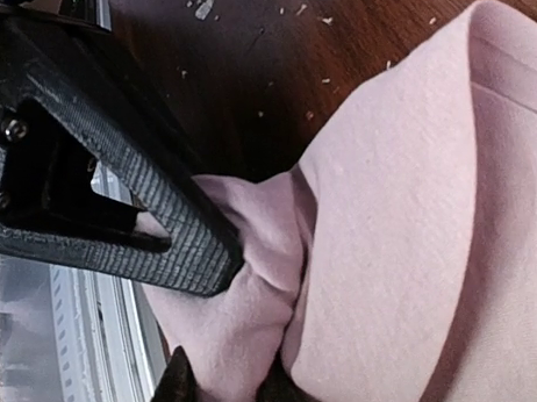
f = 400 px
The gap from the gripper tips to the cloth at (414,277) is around 5.6cm.
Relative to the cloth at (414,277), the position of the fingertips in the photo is lower.
